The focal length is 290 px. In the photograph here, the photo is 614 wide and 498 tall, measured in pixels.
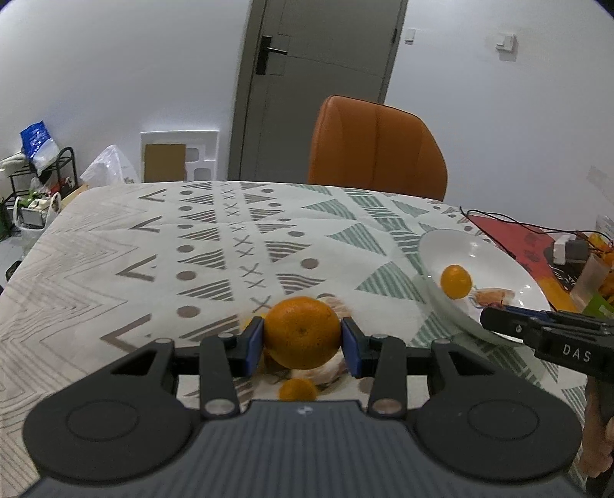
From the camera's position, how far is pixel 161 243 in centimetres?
28.4

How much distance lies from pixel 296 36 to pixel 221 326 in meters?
1.592

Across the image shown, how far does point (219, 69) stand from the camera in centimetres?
123.4

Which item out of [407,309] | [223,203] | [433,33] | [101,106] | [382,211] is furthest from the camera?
[101,106]

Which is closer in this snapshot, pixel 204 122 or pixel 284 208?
pixel 284 208

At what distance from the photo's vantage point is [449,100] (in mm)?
1053

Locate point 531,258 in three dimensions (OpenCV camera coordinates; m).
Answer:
(0.490, 0.006, 0.470)

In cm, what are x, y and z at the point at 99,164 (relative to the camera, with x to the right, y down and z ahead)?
(-106.2, -47.2, 114.2)

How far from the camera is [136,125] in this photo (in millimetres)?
1268

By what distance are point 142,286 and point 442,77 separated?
146.9 cm

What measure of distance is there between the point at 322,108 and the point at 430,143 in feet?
1.190

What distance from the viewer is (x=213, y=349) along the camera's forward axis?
0.088 metres

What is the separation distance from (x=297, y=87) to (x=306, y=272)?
146.7 cm

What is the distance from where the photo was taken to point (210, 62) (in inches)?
47.02

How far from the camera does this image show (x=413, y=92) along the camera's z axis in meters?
1.288

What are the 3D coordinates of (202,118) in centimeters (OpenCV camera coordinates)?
(-55.8, -75.9, 137.2)

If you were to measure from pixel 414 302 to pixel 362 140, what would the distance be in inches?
22.48

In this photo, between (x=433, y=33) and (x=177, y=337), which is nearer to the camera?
(x=177, y=337)

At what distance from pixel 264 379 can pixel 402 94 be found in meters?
1.670

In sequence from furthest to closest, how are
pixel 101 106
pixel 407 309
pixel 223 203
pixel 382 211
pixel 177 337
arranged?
pixel 101 106, pixel 382 211, pixel 223 203, pixel 407 309, pixel 177 337

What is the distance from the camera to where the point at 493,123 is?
0.846 metres

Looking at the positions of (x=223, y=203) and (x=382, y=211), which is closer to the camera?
(x=223, y=203)

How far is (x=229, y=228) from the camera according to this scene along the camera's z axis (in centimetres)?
32.5
